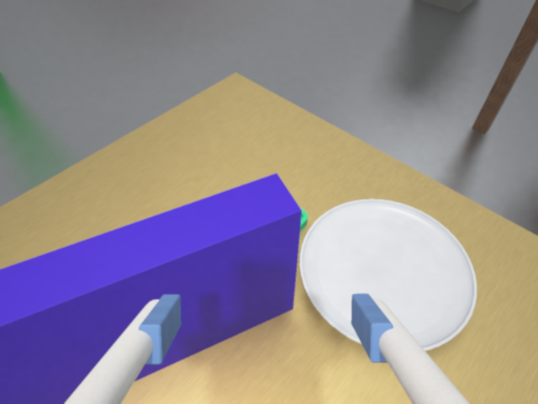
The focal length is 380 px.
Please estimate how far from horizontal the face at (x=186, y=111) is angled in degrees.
0°
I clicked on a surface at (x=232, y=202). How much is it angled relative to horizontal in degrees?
0°
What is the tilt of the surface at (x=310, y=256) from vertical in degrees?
68°
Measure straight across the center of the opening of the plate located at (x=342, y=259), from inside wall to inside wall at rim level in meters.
0.183 m
